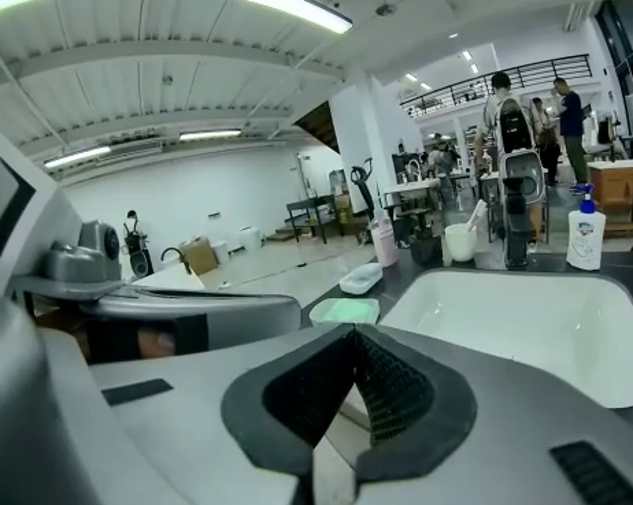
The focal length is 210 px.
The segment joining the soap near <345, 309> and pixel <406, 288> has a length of sixteen centimetres.
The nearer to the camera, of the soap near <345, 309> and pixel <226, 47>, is the soap near <345, 309>.
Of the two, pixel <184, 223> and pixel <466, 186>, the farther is pixel <184, 223>.
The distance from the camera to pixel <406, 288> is forty-four centimetres.
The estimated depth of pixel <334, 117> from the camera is three hundred twenty-seven centimetres.
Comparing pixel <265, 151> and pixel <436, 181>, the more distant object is pixel <265, 151>.
